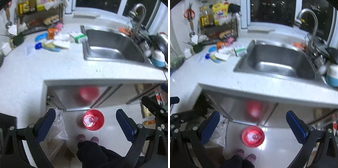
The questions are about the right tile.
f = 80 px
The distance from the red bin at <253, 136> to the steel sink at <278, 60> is 81 centimetres.
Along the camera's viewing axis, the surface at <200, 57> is 45 centimetres out.
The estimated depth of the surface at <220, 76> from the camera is 33 centimetres.
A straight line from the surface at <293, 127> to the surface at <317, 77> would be 40 centimetres long.
